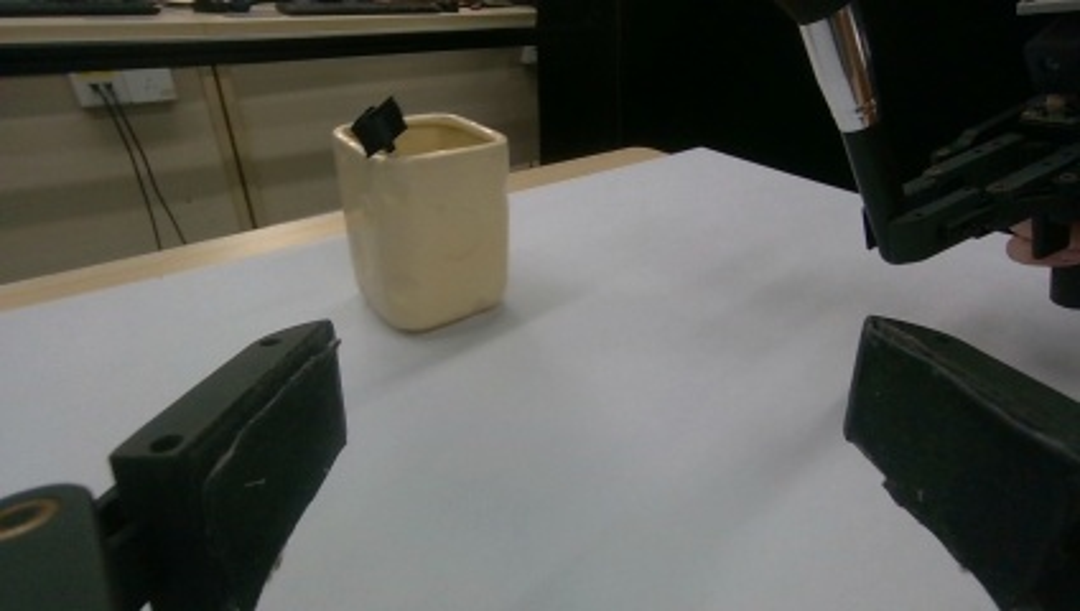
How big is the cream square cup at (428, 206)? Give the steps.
Physical span ≈ 13.3 cm
Opposite edges: (415, 115), (445, 324)
Span in pixels = √((445 - 415)² + (324 - 115)²) = 211 px
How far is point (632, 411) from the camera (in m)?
0.279
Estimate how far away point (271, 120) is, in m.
1.369
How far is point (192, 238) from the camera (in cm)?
133.6
